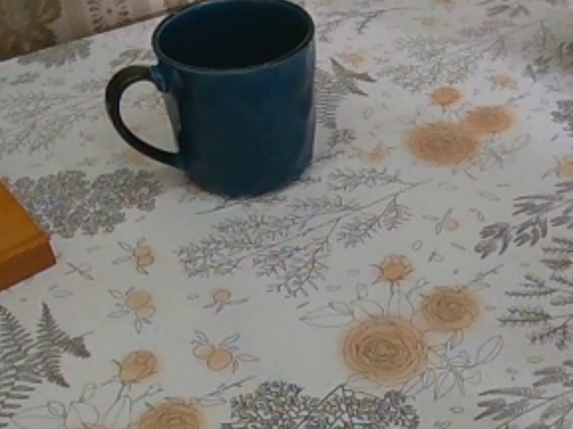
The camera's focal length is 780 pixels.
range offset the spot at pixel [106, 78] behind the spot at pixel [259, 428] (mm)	246
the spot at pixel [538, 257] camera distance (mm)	404
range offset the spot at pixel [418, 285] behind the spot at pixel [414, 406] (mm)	58
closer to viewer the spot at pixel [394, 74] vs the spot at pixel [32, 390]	spot at pixel [32, 390]
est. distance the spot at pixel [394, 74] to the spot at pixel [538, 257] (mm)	202
